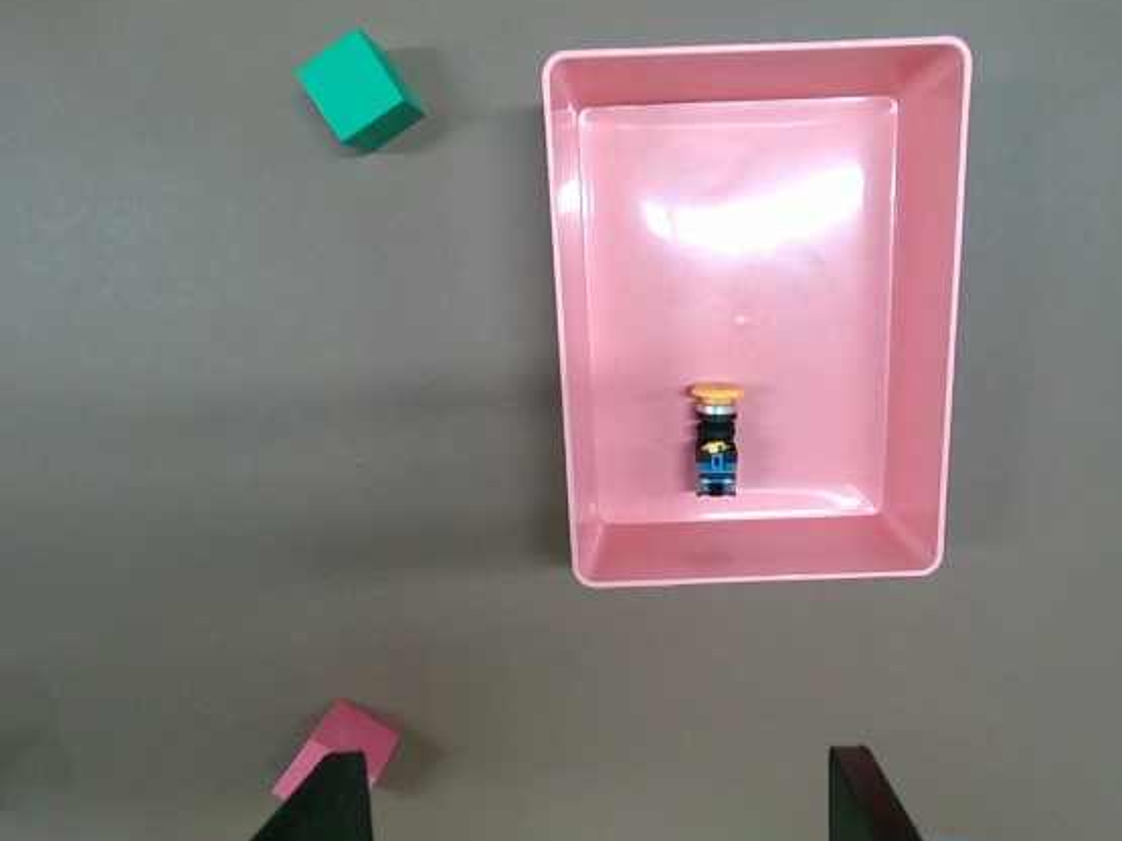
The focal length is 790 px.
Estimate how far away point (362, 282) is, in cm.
55.9
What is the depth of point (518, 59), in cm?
52.2
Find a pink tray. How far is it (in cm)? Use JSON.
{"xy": [930, 290], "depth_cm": 49.2}
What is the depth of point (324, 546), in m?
0.611
